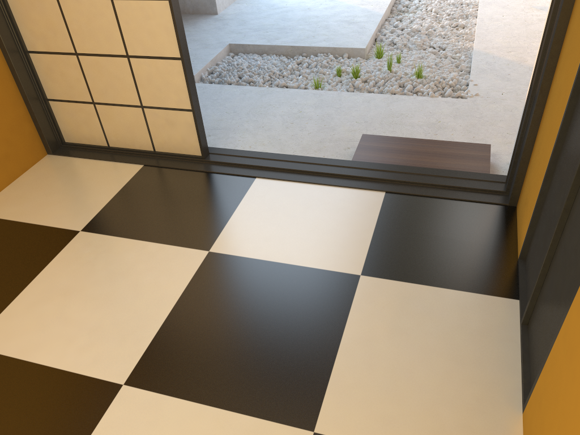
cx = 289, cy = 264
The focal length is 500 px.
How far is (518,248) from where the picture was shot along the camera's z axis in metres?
2.02

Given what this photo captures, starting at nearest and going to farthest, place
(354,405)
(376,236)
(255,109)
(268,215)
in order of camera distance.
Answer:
(354,405) < (376,236) < (268,215) < (255,109)

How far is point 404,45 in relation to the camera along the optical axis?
419 centimetres

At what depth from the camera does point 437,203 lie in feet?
7.54

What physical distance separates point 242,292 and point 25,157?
1670mm

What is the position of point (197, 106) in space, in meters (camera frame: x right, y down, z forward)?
(-0.47, -0.80, 2.55)

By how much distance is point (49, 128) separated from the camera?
113 inches

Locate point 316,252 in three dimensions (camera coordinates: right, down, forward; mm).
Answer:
(111, -52, 2105)

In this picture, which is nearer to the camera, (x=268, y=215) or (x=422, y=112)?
(x=268, y=215)

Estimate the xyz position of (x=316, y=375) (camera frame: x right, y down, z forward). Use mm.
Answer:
(89, 364, 1649)

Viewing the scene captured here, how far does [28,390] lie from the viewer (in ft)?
5.53

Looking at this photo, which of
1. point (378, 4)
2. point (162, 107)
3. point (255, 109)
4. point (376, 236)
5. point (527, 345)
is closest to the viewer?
point (527, 345)

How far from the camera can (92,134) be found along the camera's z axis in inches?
113

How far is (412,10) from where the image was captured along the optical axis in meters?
4.95

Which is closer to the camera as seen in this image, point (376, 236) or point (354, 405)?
point (354, 405)

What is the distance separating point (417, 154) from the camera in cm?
268

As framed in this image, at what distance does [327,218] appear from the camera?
227 centimetres

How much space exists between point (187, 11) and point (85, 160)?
299 cm

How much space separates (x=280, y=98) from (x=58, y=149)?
1.53m

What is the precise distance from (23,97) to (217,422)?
7.10ft

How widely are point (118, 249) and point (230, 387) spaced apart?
93cm

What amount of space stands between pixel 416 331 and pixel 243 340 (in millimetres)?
613

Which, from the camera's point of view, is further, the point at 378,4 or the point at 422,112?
the point at 378,4
